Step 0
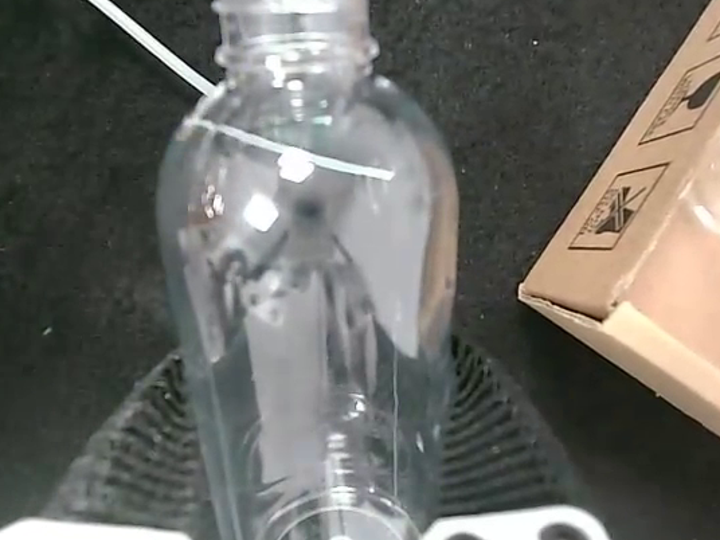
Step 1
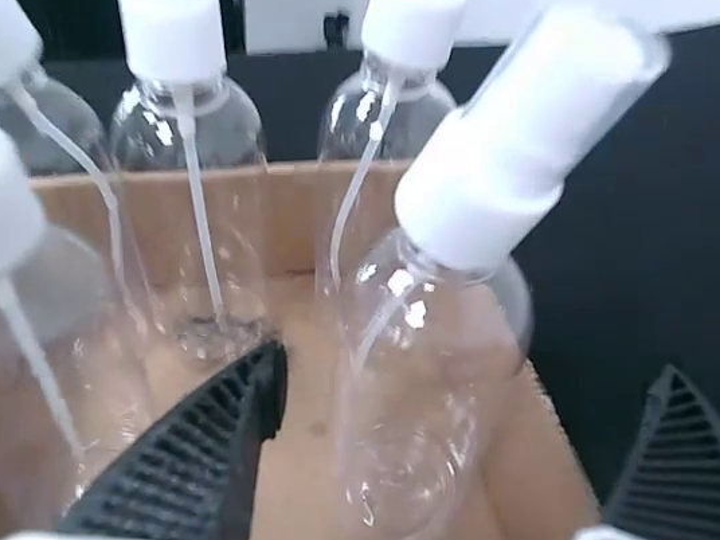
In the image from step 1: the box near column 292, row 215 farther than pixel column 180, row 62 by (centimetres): 7.8
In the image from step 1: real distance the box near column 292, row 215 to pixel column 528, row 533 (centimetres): 13.0
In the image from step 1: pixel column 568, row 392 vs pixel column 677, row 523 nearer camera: pixel column 677, row 523
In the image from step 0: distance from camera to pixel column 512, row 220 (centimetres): 15.9
